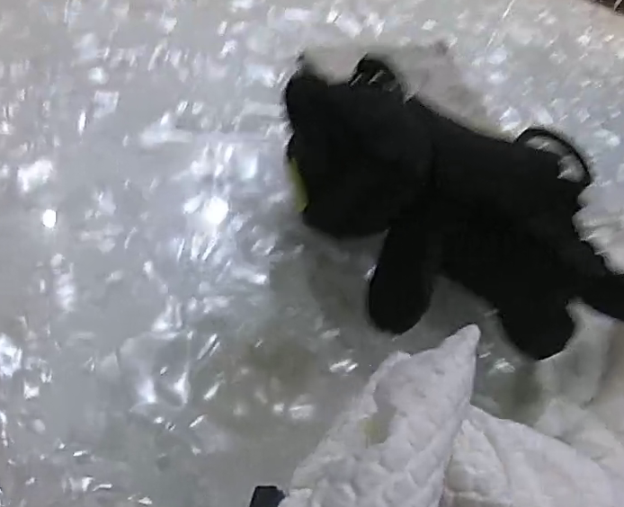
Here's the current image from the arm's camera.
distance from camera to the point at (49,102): 0.233 m
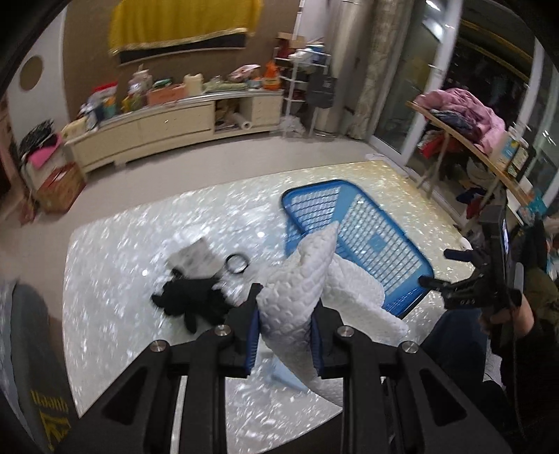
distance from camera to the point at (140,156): 1.271 m
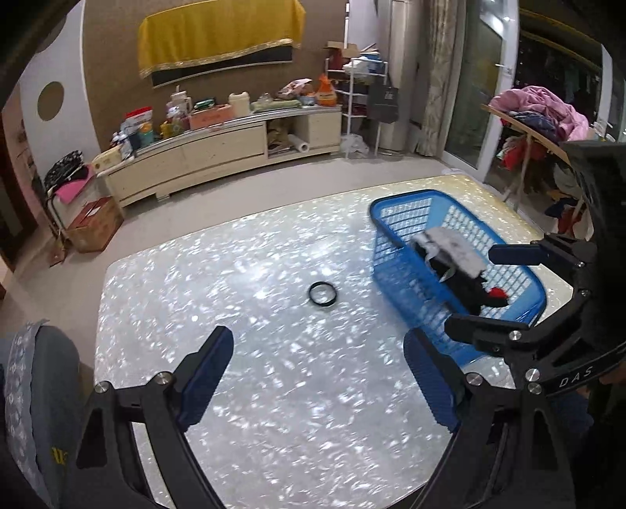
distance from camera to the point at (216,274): 0.406 m
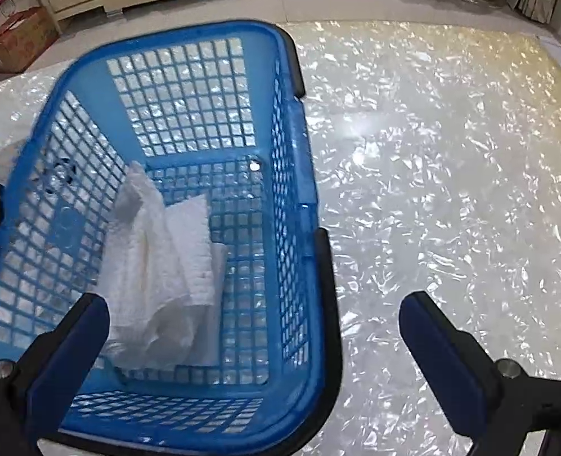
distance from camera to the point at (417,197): 0.299 m
